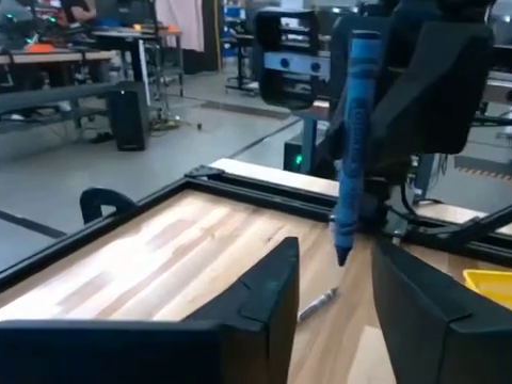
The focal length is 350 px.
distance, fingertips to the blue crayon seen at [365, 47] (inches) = 2.6
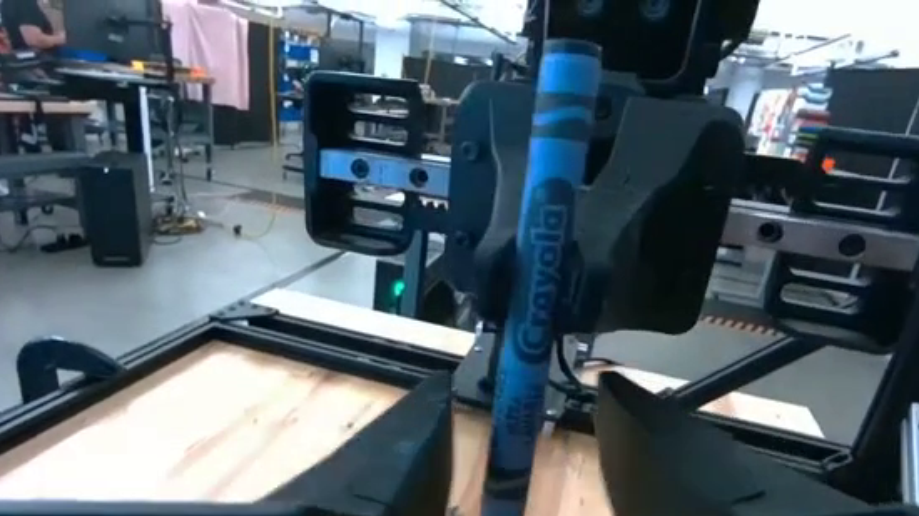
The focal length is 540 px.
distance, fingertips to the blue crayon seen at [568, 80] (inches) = 2.4
